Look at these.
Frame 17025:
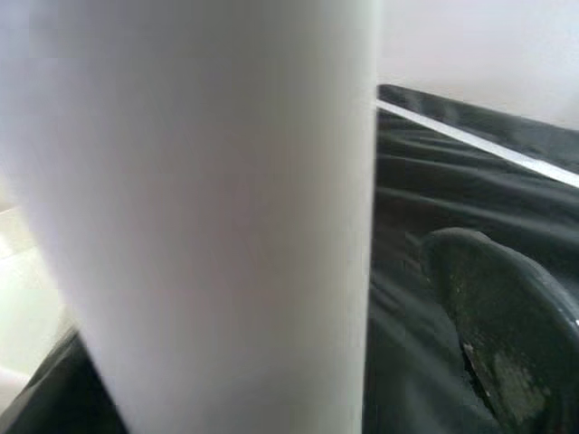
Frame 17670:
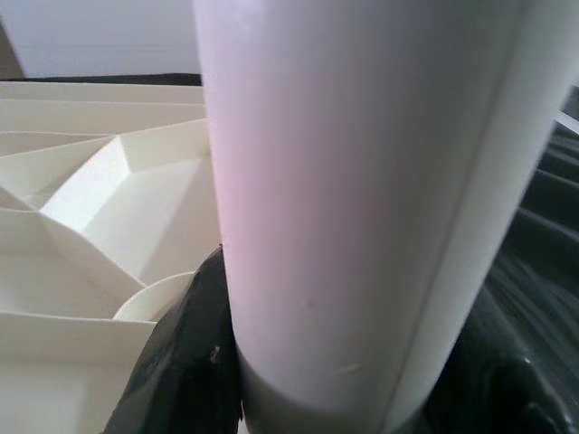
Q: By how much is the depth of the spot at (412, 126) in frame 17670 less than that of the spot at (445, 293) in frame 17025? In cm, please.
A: 4.3 centimeters.
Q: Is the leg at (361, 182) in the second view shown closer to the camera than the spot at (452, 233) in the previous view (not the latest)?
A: Yep.
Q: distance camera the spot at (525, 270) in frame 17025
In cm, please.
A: 6.4 centimeters.
